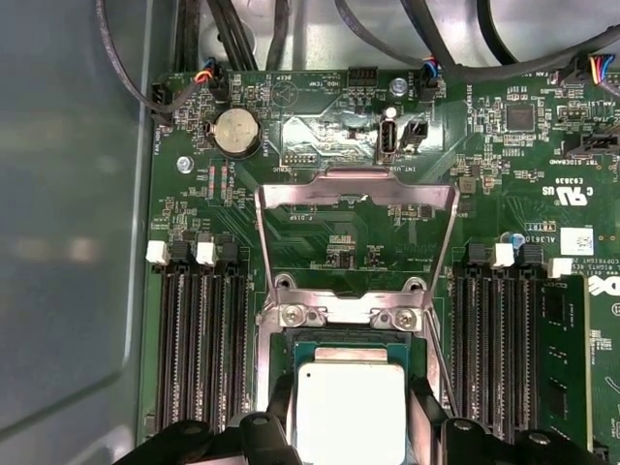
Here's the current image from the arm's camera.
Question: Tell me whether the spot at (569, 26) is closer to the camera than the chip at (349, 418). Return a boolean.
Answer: False

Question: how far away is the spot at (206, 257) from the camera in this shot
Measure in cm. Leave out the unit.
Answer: 15.0

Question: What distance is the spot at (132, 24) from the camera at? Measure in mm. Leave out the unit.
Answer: 158

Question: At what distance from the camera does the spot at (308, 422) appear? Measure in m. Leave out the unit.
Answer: 0.148

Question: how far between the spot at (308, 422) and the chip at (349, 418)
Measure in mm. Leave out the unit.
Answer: 16

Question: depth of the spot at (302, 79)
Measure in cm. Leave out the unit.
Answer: 17.2

